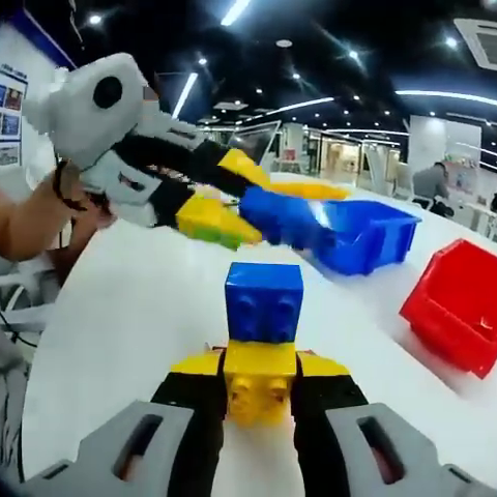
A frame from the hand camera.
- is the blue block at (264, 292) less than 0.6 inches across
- Nope.
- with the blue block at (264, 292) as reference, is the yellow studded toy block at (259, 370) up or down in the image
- Down.
